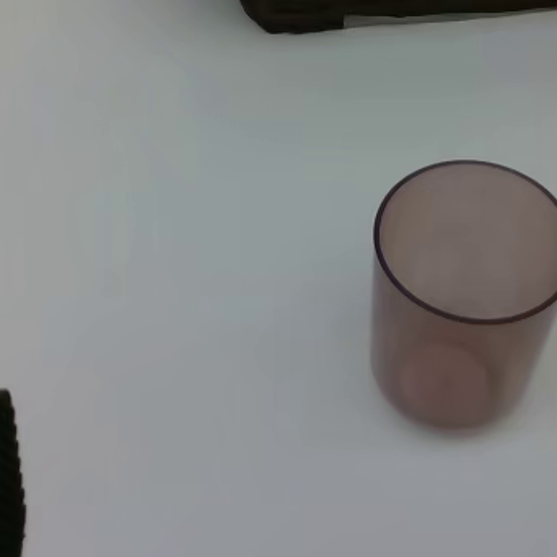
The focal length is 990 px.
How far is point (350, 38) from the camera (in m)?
0.537
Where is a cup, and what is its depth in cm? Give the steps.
Position in the image: (473, 292)
Opposite edges: (472, 429), (477, 162)
Apparent size = √((477 − 472)² + (429 − 162)²) = 267 px
Physical size ≈ 10.3 cm
Depth = focal length × physical size ÷ apparent size = 990 × 10.3 ÷ 267 = 38.2 cm
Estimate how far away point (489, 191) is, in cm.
36.5
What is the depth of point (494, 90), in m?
0.511
